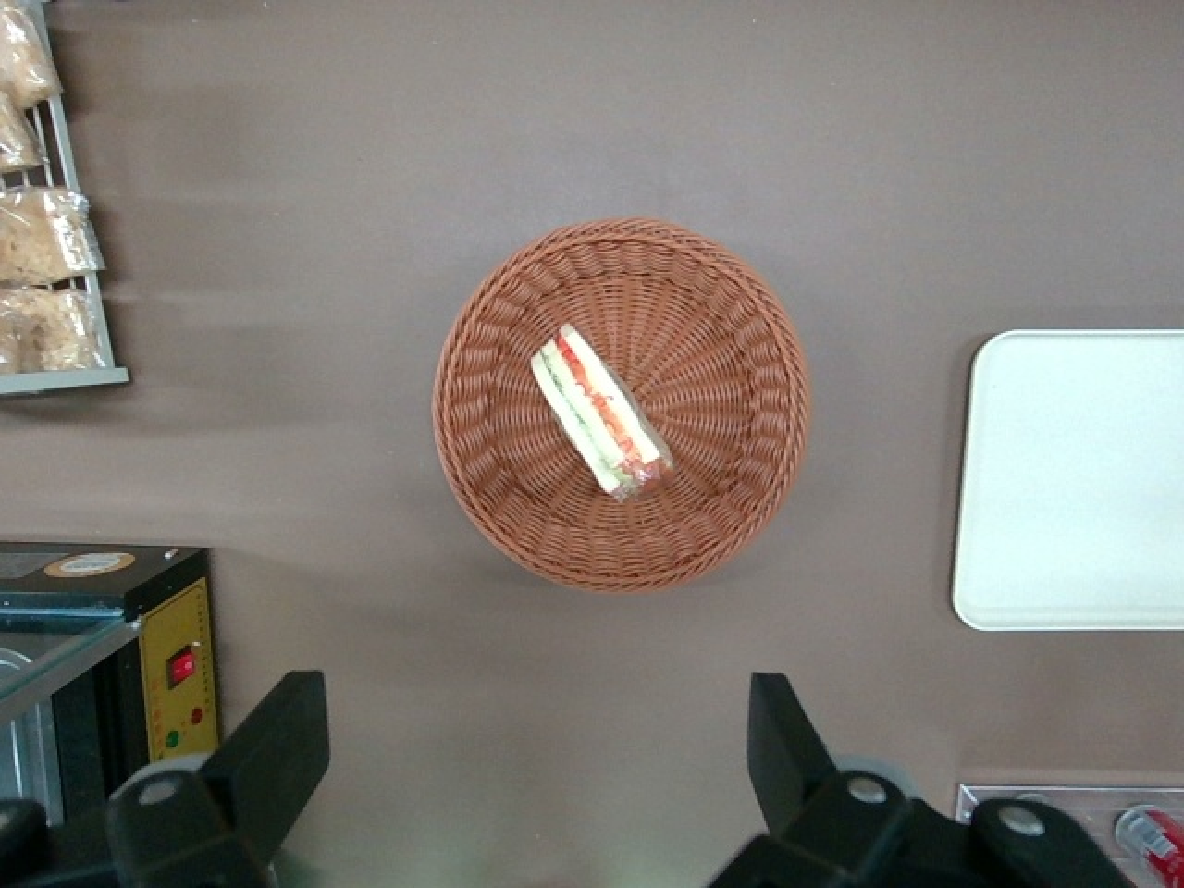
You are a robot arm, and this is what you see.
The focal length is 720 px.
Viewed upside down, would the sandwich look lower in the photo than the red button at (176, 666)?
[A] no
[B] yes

B

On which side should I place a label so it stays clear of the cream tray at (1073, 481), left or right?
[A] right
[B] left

B

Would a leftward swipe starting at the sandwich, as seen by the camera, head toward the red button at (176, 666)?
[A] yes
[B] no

A

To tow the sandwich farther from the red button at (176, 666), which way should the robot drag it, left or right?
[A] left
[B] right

B

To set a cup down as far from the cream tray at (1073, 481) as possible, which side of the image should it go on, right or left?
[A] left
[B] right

A

